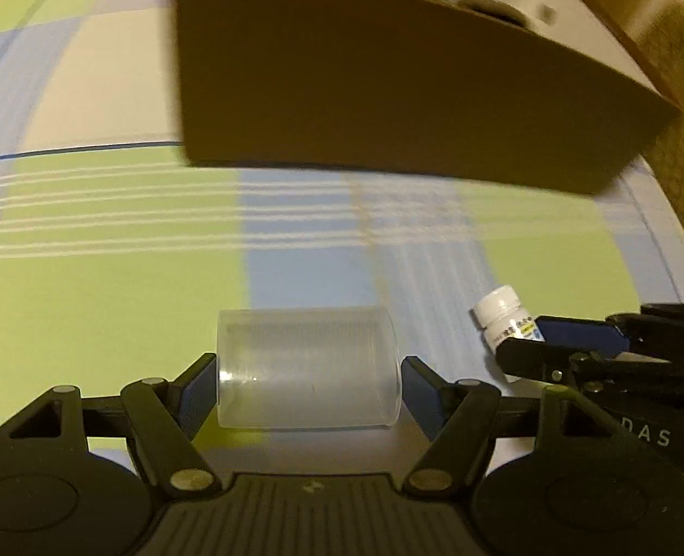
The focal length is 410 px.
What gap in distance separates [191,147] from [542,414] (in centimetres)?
20.8

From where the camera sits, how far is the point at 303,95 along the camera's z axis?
0.607 feet

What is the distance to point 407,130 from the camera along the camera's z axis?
217mm

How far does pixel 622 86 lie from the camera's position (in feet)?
0.60

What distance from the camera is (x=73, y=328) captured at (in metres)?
0.16

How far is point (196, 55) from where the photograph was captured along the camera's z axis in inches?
6.01

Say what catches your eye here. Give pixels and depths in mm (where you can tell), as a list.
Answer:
- clear cup (307, 367)
- table (103, 273): 180 mm

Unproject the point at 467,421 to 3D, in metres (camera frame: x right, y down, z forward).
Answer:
(0.028, 0.031, 0.083)

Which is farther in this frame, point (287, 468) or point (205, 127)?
point (205, 127)

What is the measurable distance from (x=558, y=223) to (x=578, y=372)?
16.8 centimetres

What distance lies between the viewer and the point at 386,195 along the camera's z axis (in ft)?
0.80

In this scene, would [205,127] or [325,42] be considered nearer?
[325,42]

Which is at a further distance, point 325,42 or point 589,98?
point 589,98

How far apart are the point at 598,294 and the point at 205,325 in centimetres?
26.3

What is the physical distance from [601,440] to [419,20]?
0.17m

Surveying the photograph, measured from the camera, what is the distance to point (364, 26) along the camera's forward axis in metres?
0.15

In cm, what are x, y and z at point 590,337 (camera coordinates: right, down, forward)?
(12.5, 3.0, 17.5)

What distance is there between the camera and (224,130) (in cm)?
20.0
